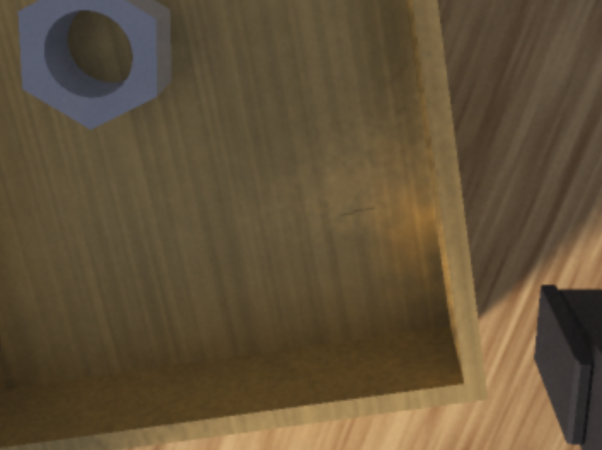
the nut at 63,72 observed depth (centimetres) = 12.2
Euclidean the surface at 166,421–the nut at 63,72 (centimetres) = 5.5
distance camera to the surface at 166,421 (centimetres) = 13.1
